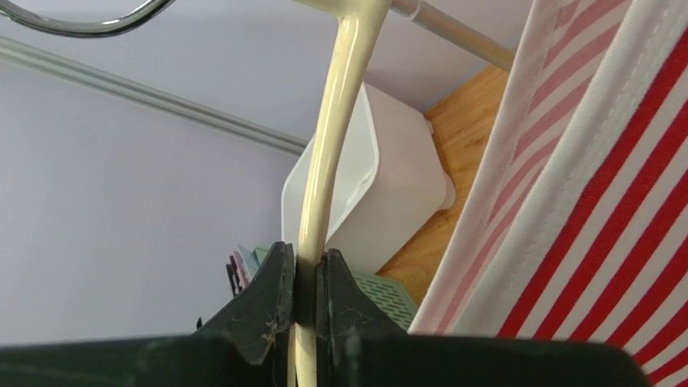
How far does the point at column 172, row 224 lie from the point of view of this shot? 93.2 centimetres
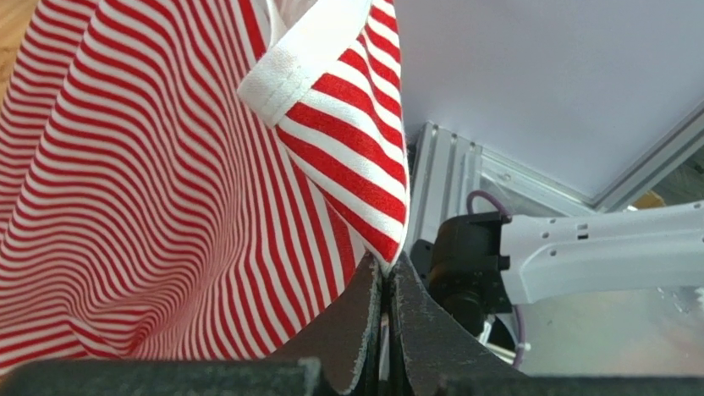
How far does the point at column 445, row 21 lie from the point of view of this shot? 66.3 centimetres
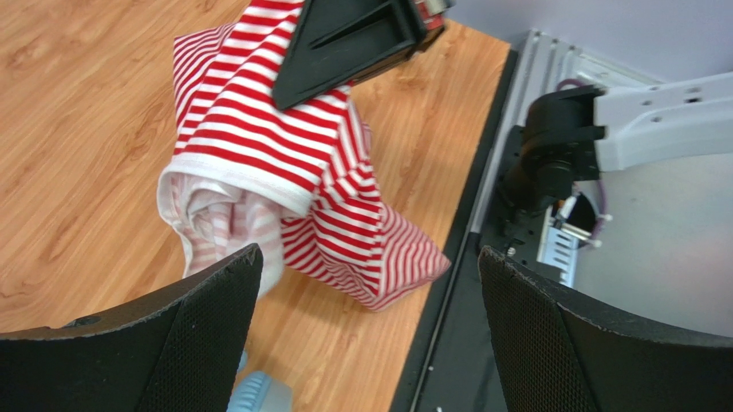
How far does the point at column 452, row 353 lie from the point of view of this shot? 37.6 centimetres
